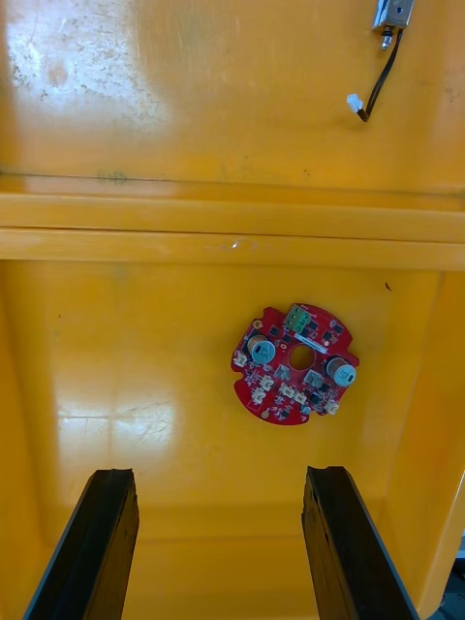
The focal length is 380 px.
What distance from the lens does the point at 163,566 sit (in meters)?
0.324

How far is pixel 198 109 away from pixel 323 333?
0.549 ft

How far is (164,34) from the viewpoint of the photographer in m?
0.207

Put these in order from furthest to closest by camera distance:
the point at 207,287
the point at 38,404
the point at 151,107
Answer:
the point at 38,404 → the point at 207,287 → the point at 151,107

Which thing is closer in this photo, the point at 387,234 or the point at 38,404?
the point at 387,234

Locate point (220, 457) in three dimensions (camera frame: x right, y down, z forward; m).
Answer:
(-0.002, 0.128, 0.311)

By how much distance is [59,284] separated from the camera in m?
0.250

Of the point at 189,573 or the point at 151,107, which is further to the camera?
the point at 189,573

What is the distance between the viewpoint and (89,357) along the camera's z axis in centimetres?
27.0

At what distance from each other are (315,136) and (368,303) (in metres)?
0.121

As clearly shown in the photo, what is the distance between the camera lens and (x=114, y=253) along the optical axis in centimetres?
18.2

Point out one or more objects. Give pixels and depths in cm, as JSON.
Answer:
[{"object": "yellow plastic bin", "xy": [116, 339], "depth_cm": 26.7}, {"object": "round red circuit board", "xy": [294, 365], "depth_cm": 28.2}]

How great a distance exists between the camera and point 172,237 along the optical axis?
0.181 meters

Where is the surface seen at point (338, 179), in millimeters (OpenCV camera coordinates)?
(73, -77, 241)

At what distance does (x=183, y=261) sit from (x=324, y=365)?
0.146 m

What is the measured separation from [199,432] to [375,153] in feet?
0.774

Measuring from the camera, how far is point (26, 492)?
295 mm

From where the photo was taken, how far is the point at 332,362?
10.73 inches
